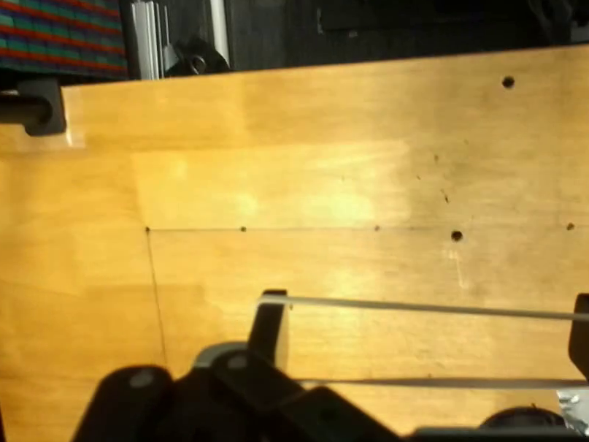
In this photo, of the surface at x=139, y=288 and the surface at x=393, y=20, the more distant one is the surface at x=393, y=20.
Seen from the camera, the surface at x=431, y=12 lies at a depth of 45.4 inches.
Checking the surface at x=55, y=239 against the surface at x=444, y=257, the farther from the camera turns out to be the surface at x=55, y=239.
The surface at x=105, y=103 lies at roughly 21.3 inches from the camera.
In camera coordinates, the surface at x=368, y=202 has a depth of 18.7 inches.
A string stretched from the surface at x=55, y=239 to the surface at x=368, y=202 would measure 13.4 inches.
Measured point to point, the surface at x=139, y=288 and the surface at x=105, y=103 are 7.4 inches apart.
